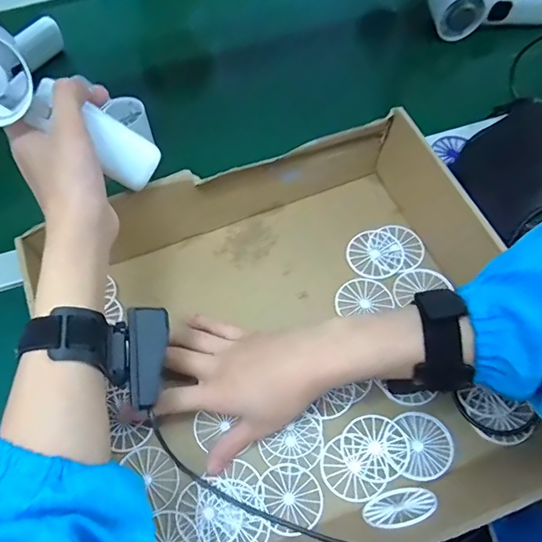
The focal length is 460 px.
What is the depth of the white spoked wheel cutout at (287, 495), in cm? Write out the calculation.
Opposite edges: (291, 463), (291, 536)
Actual size ≈ 5.6 cm
Apparent size = 536 − 463 = 73 px
Distance from the camera = focal length × actual size ÷ apparent size = 460 × 5.6 ÷ 73 = 35.3 cm
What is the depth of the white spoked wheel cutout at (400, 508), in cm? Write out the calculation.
Opposite edges: (362, 517), (437, 500)
Actual size ≈ 5.4 cm
Apparent size = √((437 − 362)² + (517 − 500)²) = 77 px
Distance from the camera = focal length × actual size ÷ apparent size = 460 × 5.4 ÷ 77 = 32.3 cm
